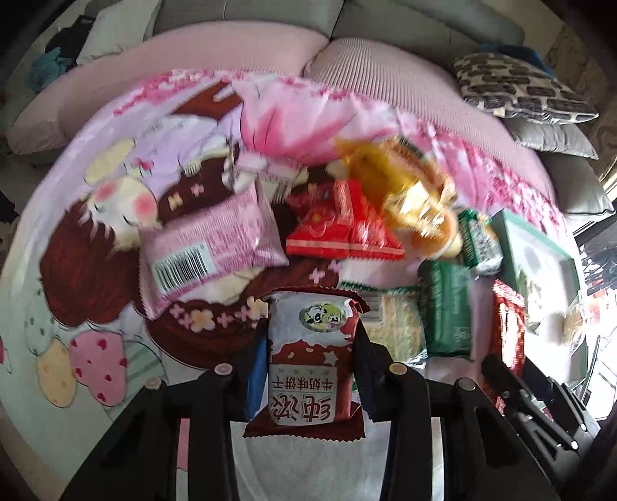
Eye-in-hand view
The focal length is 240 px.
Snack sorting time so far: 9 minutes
Has the pink packet @ (208, 251) got more than 3 inches of space between it and the camera? Yes or no?
yes
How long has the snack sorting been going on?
9 minutes.
In this picture, how far from the camera is the cartoon blanket @ (115, 239)?
5.9 inches
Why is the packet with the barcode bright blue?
The packet showing the barcode is actually pink, not blue.
Need depth of the brown-and-white biscuit packet @ (310, 358) from the camera.
3.9 inches
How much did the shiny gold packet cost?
The photo can't tell me that.
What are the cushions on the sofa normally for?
Leaning on and sitting comfortably.
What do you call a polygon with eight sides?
A polygon with eight sides is called an octagon.
